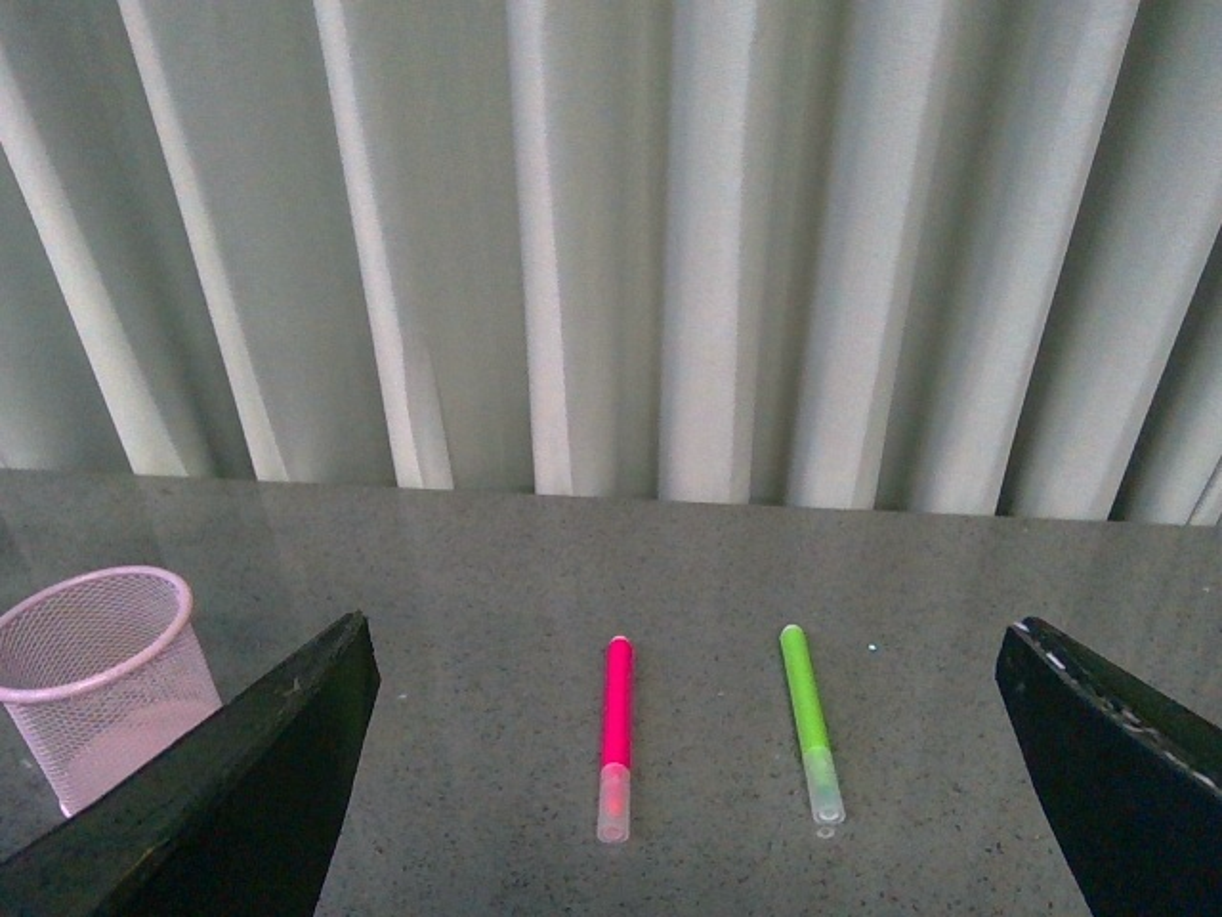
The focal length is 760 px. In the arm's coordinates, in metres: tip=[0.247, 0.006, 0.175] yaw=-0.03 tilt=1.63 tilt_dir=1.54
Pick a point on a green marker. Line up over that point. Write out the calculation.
Green marker: at (808, 715)
Spot straight below the gripper: below the image
Error right in the image: about 0.095 m
Error up in the image: about 0.239 m
Image right, in the arm's axes = (cos(yaw), sin(yaw)) = (cos(-0.03), sin(-0.03)) = (1.000, -0.030)
Image up, in the arm's axes = (-sin(yaw), cos(yaw)) = (0.030, 1.000)
Move = error right * image right + error up * image up = 0.095 * (1.000, -0.030) + 0.239 * (0.030, 1.000) = (0.102, 0.236) m
Target = tip + move = (0.247, 0.006) + (0.102, 0.236) = (0.349, 0.242) m
Distance to move = sqrt(0.102^2 + 0.236^2) = 0.257 m
Lined up before moving (within 0.02 m)? 0.257 >= 0.02, so no
